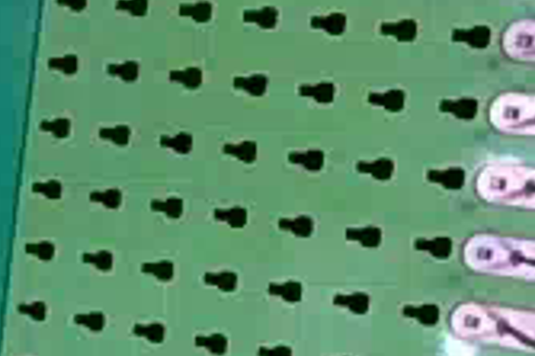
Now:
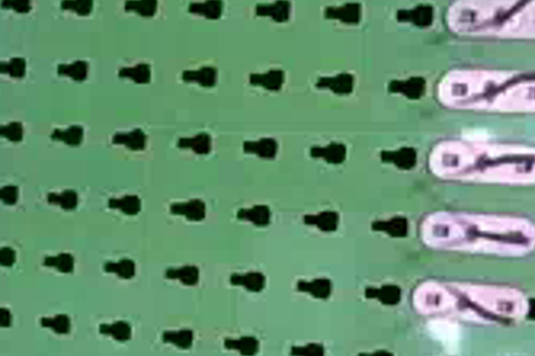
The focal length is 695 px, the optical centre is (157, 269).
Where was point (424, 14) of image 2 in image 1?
[480, 35]
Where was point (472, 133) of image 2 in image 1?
[522, 157]
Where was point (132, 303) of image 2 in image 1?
[168, 305]
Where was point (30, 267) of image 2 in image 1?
[69, 263]
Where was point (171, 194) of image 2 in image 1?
[214, 199]
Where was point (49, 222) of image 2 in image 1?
[91, 220]
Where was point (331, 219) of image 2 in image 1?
[373, 235]
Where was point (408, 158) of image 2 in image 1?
[455, 179]
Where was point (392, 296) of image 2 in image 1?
[430, 316]
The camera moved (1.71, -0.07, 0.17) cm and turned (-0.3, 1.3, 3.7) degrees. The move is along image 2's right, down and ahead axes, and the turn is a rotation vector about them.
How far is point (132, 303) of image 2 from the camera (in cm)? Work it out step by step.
Match in image 1: (168, 305)
Lens distortion: small
Without the rotation = (168, 305) rotated by (0.3, -1.3, -3.7) degrees = (154, 301)
Parallax in x = 154 - 132 = 22 px
Pixels from centre = 154 - 157 = -3 px
Depth = (focal length · move right - pixels from centre · move ahead) / parallax = (695 · 1.71 - (-3) · 0.17) / 22 = (1188.45 - (-0.51)) / 22 = 1188.96 / 22 = 54.0 cm
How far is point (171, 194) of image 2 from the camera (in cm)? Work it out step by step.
Match in image 1: (214, 199)
Lens distortion: small
Without the rotation = (214, 199) rotated by (0.3, -1.3, -3.7) degrees = (193, 192)
Parallax in x = 193 - 171 = 22 px
Pixels from centre = 193 - 157 = 36 px
Depth = (focal length · move right - pixels from centre · move ahead) / parallax = (695 · 1.71 - 36 · 0.17) / 22 = (1188.45 - 6.12) / 22 = 1182.33 / 22 = 53.7 cm
